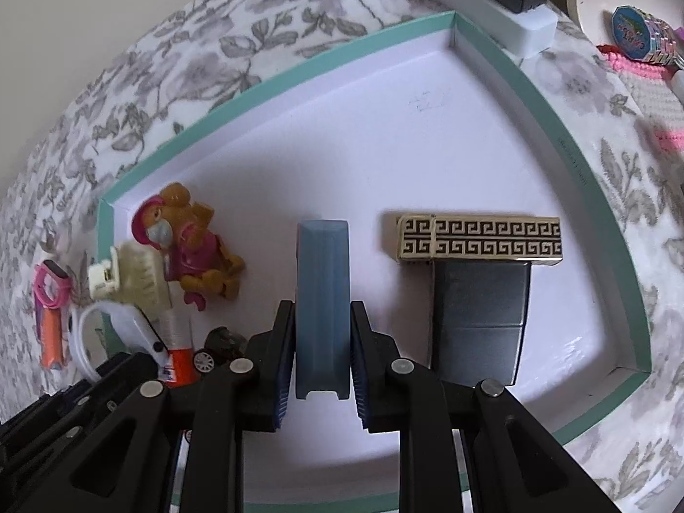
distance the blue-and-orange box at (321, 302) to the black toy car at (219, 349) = 6cm
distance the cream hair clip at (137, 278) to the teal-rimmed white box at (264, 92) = 14cm
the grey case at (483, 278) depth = 10cm
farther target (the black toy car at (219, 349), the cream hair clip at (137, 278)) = The cream hair clip
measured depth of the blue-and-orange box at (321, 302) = 10cm
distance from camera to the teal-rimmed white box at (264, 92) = 16cm
